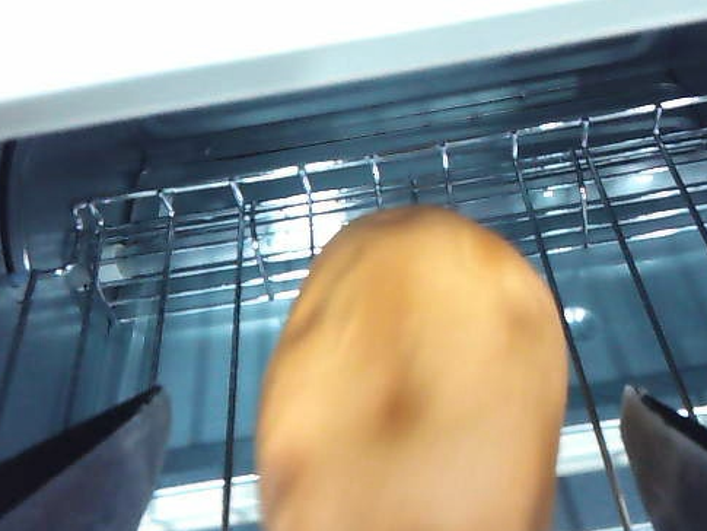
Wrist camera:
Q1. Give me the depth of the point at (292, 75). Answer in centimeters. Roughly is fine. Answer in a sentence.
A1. Seen from the camera, the point at (292, 75) lies at a depth of 8 centimeters.

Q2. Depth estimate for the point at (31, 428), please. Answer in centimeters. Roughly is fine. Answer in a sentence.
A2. Looking through the camera, the point at (31, 428) is about 21 centimeters away.

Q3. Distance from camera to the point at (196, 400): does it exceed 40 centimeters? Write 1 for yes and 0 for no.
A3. 0

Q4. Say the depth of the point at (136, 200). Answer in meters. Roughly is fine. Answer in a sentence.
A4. Along the camera's viewing axis, the point at (136, 200) is 0.29 meters out.

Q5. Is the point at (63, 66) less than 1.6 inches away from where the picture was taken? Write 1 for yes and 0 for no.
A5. 0

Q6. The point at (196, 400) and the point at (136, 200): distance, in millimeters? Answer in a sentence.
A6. The vector from the point at (196, 400) to the point at (136, 200) has a length of 93 millimeters.

